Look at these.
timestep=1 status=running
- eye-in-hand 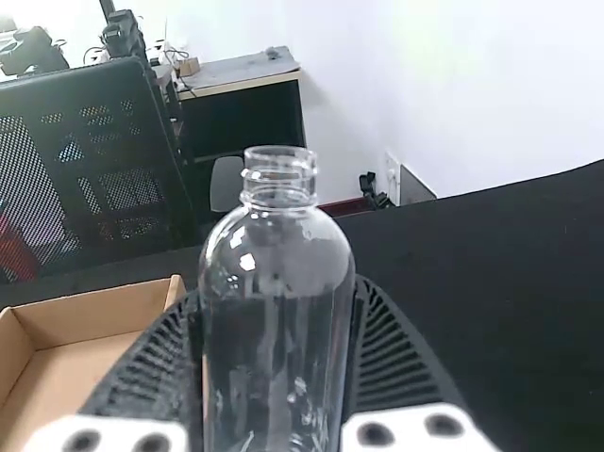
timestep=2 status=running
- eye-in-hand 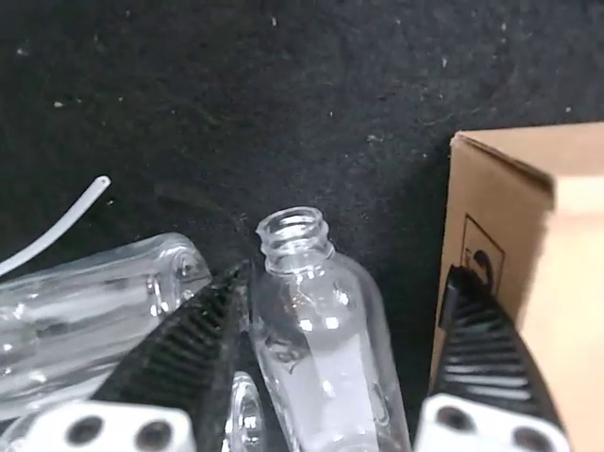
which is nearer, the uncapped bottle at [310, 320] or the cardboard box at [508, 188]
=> The cardboard box
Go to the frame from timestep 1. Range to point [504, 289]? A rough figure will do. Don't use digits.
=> Fourteen inches
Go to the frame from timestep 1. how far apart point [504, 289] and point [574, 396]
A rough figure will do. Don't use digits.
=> Four inches
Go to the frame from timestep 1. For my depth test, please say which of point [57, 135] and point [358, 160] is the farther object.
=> Point [358, 160]
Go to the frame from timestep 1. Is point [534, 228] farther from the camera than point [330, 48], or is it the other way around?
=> Point [330, 48]
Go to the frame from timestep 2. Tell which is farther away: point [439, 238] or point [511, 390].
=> Point [439, 238]
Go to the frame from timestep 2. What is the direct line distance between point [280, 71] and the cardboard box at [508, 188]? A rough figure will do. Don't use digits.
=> Three inches
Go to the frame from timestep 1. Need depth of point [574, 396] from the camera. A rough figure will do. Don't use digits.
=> Ten inches
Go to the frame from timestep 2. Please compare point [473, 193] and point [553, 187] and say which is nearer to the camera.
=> Point [553, 187]
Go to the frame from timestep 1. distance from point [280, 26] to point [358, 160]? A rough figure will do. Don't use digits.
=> Twenty-four inches
